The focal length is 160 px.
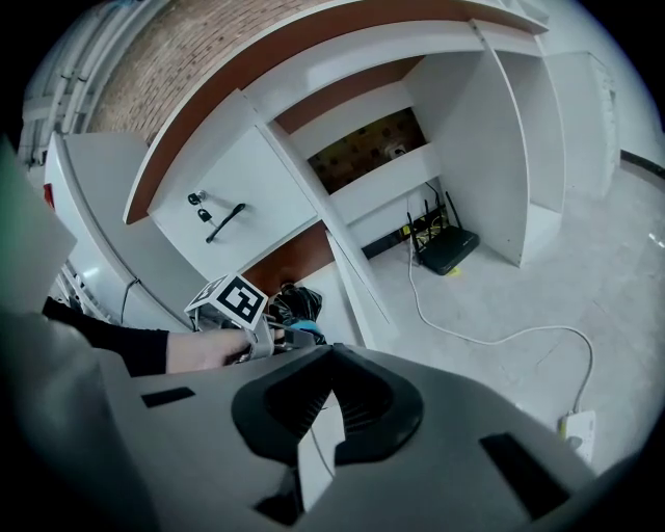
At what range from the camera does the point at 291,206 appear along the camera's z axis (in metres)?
0.241

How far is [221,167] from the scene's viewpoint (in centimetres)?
19.7

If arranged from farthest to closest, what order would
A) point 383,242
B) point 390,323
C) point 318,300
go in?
point 383,242 > point 390,323 > point 318,300

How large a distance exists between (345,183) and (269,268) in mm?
580

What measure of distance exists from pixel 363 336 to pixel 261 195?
25.5 centimetres

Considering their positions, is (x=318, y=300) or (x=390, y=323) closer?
(x=318, y=300)

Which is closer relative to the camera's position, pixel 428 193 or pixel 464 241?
pixel 464 241

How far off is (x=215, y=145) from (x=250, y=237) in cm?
16.8

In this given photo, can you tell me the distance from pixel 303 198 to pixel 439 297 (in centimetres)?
53.8

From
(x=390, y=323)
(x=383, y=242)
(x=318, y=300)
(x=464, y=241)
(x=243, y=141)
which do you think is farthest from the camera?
(x=383, y=242)

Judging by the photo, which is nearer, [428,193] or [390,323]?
[390,323]

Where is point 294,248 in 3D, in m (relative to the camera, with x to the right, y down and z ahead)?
(-0.085, -0.039, 0.339)

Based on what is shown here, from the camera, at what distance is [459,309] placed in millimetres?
421

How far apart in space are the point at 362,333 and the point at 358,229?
0.644m

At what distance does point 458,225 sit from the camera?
597 mm

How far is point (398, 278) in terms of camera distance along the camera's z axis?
657mm

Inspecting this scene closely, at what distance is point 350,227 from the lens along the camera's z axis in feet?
2.469

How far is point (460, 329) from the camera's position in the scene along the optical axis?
14.89 inches

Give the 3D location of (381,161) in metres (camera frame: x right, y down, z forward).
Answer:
(0.232, -0.503, 0.655)

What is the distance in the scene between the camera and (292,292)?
0.349m

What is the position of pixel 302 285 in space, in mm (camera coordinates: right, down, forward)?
(-81, 50, 410)

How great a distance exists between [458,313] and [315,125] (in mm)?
817

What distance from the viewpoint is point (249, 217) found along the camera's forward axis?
9.61 inches
